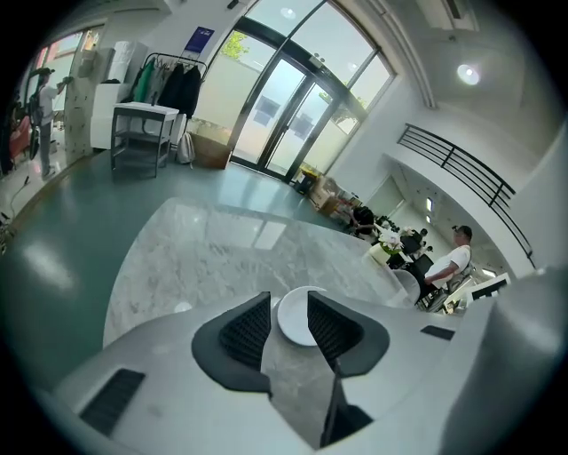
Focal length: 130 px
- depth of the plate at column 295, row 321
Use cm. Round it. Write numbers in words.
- twenty-three centimetres
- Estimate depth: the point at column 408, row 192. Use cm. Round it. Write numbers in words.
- four hundred eighty-five centimetres
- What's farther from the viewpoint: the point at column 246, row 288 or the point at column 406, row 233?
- the point at column 406, row 233
